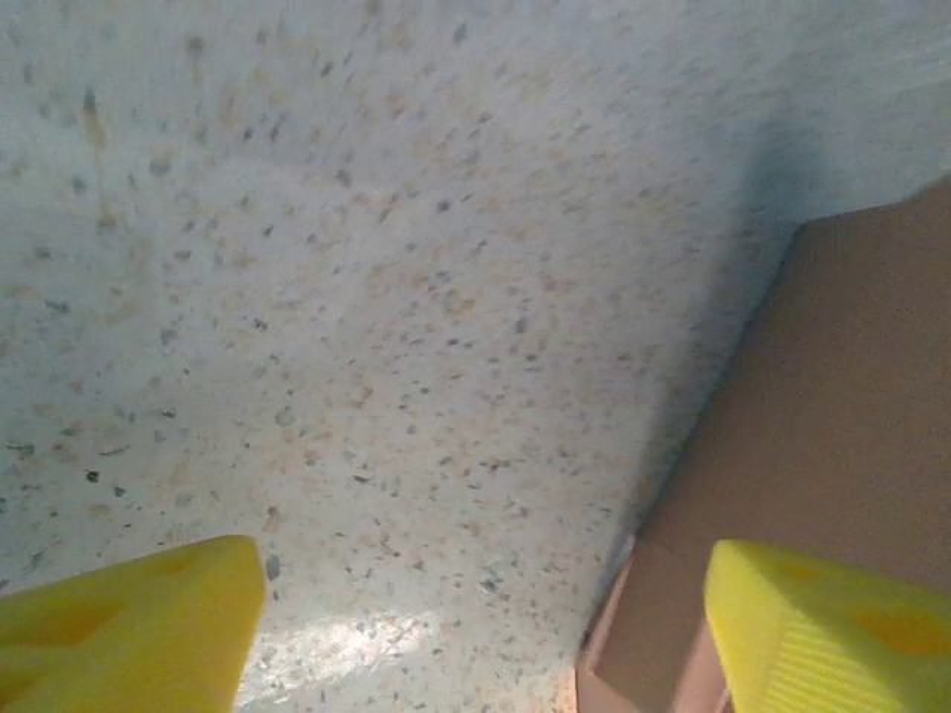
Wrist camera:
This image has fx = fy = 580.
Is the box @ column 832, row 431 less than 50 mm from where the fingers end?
Nope
